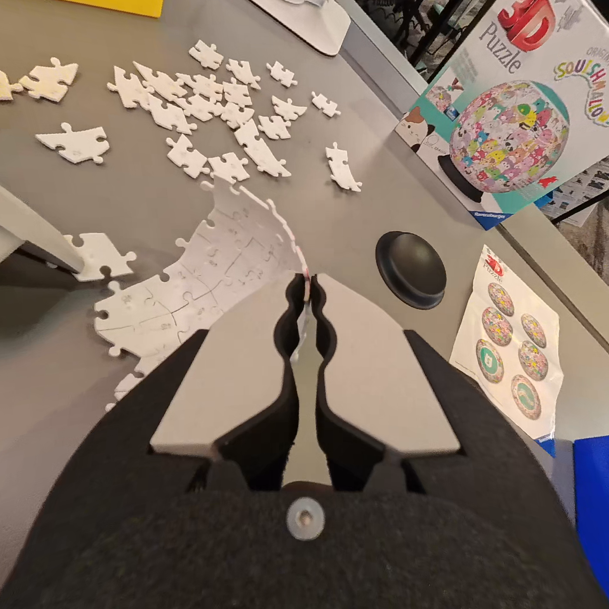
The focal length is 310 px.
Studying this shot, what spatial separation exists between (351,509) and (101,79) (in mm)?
332

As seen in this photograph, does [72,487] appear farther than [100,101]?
No

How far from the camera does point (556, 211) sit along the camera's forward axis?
1.947 meters

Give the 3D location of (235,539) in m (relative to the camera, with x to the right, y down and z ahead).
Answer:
(-0.010, 0.035, 0.047)

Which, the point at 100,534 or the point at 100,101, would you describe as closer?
the point at 100,534

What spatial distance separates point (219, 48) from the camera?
12.86 inches

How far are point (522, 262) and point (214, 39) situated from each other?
0.478 m

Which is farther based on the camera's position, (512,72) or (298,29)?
(298,29)

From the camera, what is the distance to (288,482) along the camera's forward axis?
0.193m

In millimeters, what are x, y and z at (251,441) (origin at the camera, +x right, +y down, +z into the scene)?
(-11, 29, 66)

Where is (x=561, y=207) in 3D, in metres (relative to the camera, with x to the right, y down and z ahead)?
(1.612, -0.604, 1.928)

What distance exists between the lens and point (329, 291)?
0.112 meters

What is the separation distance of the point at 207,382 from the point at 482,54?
1.439 feet

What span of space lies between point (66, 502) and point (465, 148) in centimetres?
47.4

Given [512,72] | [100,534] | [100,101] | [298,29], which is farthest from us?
[298,29]

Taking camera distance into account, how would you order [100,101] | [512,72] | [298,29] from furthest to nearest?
1. [298,29]
2. [512,72]
3. [100,101]

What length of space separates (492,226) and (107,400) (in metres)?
0.471

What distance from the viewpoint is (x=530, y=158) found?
1.170ft

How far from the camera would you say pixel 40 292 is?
0.175 m

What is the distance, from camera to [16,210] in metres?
0.137

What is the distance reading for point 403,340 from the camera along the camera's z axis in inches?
3.55

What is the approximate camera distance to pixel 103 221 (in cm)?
20.5

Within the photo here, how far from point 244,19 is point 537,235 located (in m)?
0.523
